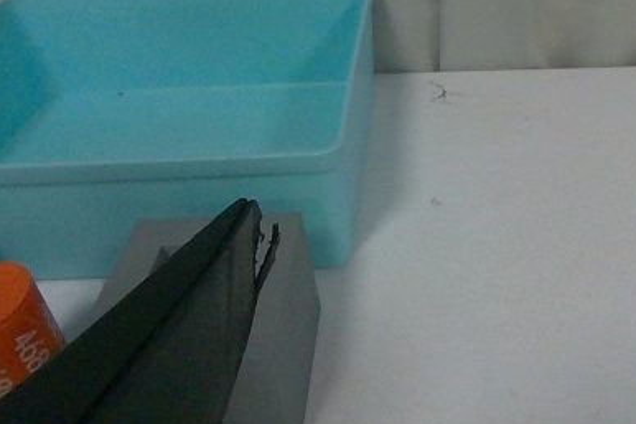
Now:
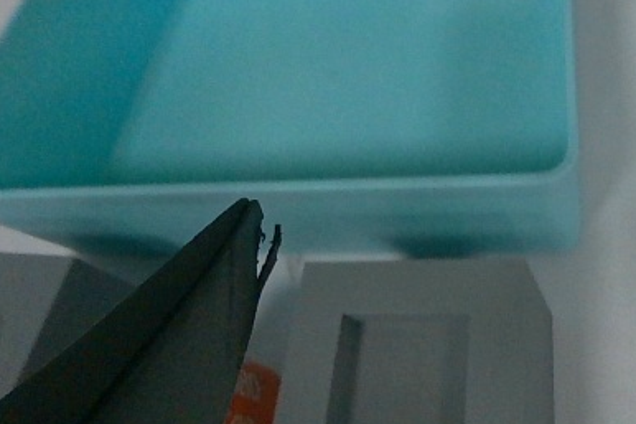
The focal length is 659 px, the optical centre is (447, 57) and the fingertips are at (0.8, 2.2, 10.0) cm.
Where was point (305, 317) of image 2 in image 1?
[131, 248]
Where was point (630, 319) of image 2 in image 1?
[378, 307]
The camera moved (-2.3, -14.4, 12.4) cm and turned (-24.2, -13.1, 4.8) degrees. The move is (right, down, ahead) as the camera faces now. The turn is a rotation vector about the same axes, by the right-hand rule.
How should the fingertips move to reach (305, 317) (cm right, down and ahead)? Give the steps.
In image 1: (131, 248)
Lens distortion: small
Corrected for the turn = (131, 248) rotated by (24.2, 13.1, -4.8) degrees = (313, -23)
Disparity in y = -23 - 317 = -340 px
Pixels from centre = -23 - 57 = -80 px
Depth = (focal length * move down - pixels from centre * move ahead) / disparity = (659 * (-14.4) - (-80) * 12.4) / (-340) = (-9489.6 - (-992)) / (-340) = -8497.6 / (-340) = 25.0 cm
Right of the camera = (x - centre x) * depth / focal length = (305 - 447) * 25.0 / 659 = -5.4 cm
Down from the camera = (y - centre y) * depth / focal length = (317 - 57) * 25.0 / 659 = 9.9 cm
Offset = (right, down, depth) - fingertips = (-5.4, 9.9, 25.0) - (0.8, 2.2, 10.0) = (-6.2, 7.7, 15.0) cm
Between the fingers? no
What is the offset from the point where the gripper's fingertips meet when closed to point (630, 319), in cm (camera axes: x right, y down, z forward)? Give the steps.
In image 1: (378, 307)
Lens distortion: small
Corrected for the turn = (378, 307) rotated by (24.2, 13.1, -4.8) degrees = (540, 16)
Disparity in y = 16 - 319 = -303 px
Pixels from centre = 16 - 57 = -41 px
Depth = (focal length * move down - pixels from centre * move ahead) / disparity = (659 * (-14.4) - (-41) * 12.4) / (-303) = (-9489.6 - (-508.4)) / (-303) = -8981.2 / (-303) = 29.6 cm
Right of the camera ~ 8.3 cm
Down from the camera ~ 11.9 cm
Offset = (right, down, depth) - fingertips = (8.3, 11.9, 29.6) - (0.8, 2.2, 10.0) = (7.5, 9.7, 19.6) cm
Between the fingers? no
